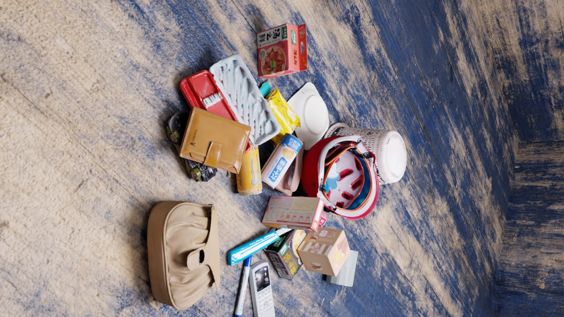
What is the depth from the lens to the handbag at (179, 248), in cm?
78.6
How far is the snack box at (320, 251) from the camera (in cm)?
104.9
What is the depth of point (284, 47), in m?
0.966
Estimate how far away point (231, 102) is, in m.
0.848
